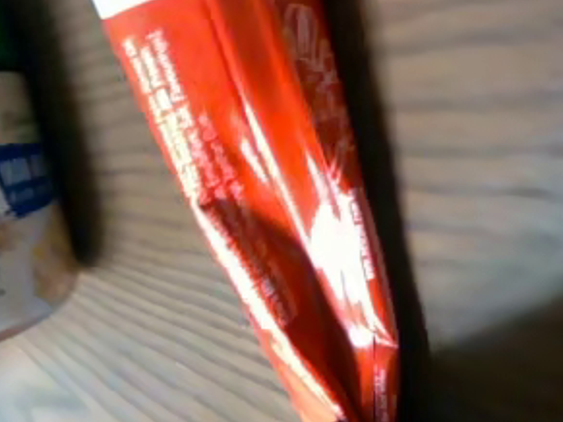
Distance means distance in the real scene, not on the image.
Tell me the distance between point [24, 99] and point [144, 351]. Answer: 6.9 centimeters
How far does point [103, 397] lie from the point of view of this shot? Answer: 21.0 centimeters
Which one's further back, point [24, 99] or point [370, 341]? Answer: point [24, 99]
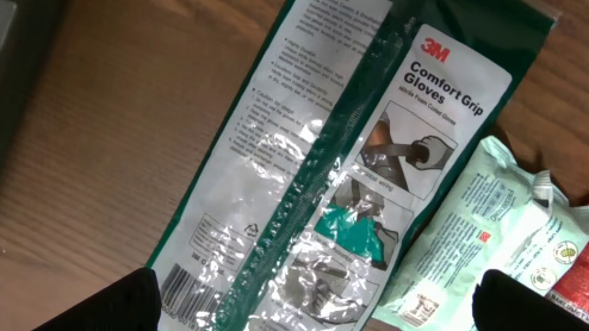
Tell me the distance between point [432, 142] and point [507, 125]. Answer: 5.1 centimeters
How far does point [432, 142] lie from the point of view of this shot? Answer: 21.3 centimeters
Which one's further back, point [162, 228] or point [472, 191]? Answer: point [162, 228]
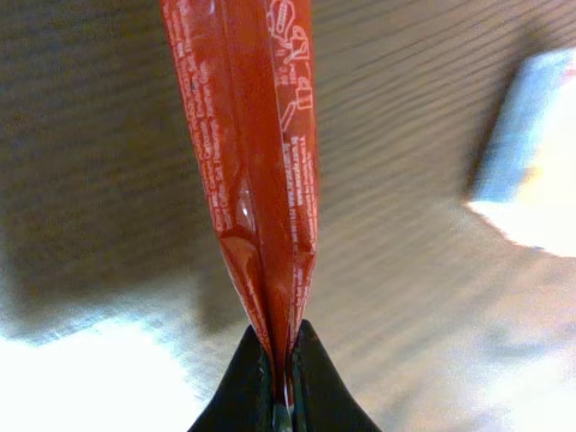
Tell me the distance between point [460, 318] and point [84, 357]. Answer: 16.1 centimeters
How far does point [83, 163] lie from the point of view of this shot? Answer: 10.5 centimeters
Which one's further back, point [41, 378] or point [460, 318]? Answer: point [460, 318]
